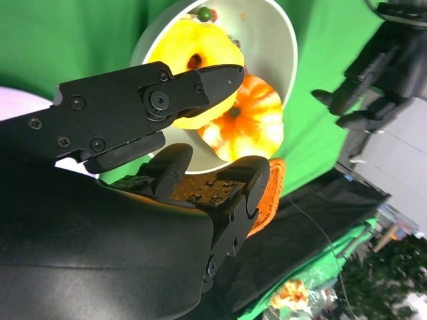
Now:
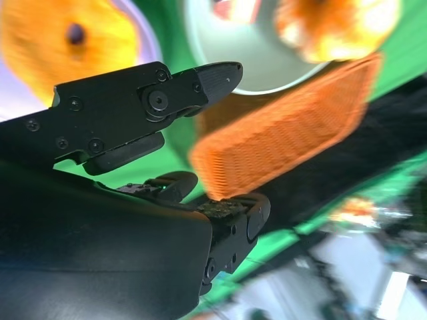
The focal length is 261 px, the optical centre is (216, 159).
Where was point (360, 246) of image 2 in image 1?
out of view
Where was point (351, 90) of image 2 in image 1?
[268, 182]
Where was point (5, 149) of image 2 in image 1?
on the gripper
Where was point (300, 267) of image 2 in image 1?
out of view
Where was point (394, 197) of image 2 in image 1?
[326, 279]
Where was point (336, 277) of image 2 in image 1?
out of view
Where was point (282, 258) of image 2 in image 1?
out of view
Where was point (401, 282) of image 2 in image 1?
out of view
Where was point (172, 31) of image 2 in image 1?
hidden
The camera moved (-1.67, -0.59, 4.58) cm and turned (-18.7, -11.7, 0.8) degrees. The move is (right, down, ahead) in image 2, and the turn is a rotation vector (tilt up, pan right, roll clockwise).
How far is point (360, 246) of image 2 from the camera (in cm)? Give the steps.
In image 1: out of view, so can't triangulate
Estimated depth ≈ 178.7 cm
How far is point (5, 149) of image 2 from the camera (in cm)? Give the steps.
In image 1: it moves with the camera, so can't triangulate
Estimated depth ≈ 5.8 cm
